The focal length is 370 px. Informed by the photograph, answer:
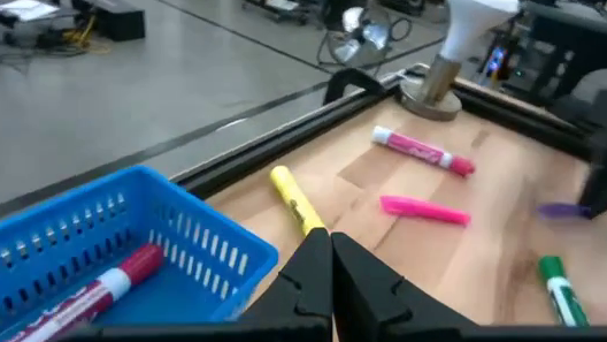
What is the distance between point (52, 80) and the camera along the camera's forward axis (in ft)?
6.809

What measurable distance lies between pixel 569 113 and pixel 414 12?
5.088 meters

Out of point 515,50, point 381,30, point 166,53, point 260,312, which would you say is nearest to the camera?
point 260,312

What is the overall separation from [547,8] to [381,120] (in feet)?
1.940

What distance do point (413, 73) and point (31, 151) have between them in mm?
1628

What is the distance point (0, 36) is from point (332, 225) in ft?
9.889

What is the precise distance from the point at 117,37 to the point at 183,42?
0.485 m

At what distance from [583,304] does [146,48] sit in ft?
9.710

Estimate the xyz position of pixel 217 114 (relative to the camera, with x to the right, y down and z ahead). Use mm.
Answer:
(-495, -324, 2158)

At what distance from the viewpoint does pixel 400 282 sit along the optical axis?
73mm

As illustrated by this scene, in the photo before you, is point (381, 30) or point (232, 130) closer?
point (232, 130)

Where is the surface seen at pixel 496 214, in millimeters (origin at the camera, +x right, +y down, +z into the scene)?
(194, 44, 374)

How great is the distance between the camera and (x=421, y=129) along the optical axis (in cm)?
51.0

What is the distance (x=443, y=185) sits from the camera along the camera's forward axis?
0.398m

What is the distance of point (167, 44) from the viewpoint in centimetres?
289.4

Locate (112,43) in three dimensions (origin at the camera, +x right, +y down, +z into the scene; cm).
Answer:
(-138.6, -92.4, 269.1)

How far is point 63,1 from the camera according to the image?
2938mm

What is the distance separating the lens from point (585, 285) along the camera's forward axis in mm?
312

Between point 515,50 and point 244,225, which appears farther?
point 515,50

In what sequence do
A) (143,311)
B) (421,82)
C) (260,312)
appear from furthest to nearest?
(421,82), (143,311), (260,312)

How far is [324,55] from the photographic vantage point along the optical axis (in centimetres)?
342.8

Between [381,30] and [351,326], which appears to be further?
[381,30]

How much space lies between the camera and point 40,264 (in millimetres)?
191
